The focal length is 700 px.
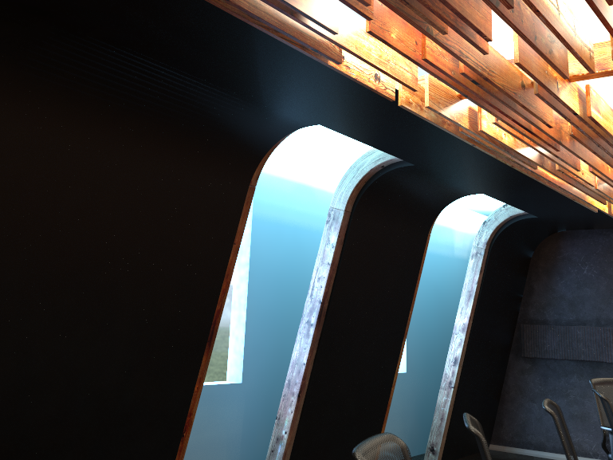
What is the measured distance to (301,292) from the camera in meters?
7.88

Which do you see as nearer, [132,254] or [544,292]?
[132,254]

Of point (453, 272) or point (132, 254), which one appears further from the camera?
point (453, 272)

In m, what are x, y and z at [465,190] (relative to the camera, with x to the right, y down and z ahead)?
(1.67, -0.41, 7.32)

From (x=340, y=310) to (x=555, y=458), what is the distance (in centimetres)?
497

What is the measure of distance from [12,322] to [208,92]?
1.76 m

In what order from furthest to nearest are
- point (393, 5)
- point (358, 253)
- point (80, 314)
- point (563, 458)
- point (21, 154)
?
1. point (563, 458)
2. point (358, 253)
3. point (80, 314)
4. point (21, 154)
5. point (393, 5)

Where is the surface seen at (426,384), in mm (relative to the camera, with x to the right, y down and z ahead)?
(1676, 2123, 10146)

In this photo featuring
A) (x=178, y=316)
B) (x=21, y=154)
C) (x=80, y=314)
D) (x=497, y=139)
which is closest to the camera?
(x=21, y=154)

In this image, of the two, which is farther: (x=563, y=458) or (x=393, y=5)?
(x=563, y=458)

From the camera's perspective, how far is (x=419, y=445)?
9879mm

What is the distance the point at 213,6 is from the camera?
3.16m

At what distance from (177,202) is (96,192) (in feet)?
2.17

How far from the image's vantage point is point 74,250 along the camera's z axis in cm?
431

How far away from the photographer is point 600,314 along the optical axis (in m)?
9.78

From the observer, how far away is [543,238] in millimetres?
10282

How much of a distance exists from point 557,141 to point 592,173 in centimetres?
117

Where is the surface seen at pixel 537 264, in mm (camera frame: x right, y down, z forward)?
(3370, 488, 10361)

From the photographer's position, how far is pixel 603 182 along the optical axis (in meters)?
6.53

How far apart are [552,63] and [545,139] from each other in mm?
1500

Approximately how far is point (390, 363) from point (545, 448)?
3.68 meters

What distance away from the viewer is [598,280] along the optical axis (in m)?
9.84

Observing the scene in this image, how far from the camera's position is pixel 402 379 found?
9.61 m
